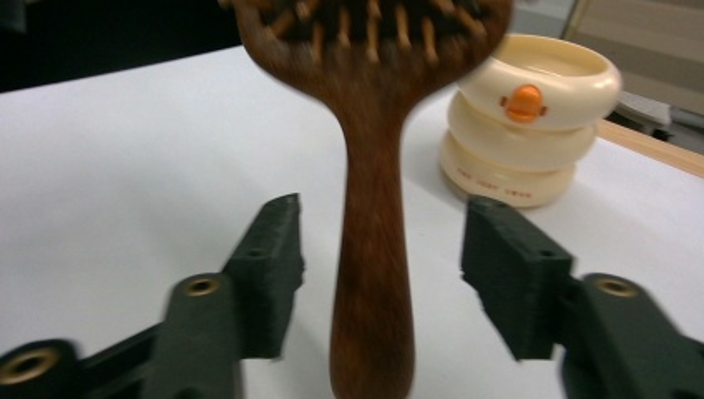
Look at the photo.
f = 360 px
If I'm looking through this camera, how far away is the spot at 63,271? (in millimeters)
212 millimeters
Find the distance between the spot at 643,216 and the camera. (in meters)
0.269 meters
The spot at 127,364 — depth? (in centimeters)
6.1 centimeters
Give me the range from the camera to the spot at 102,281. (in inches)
8.2 inches
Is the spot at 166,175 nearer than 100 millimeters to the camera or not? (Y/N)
N
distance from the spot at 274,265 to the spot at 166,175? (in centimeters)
25.2 centimeters
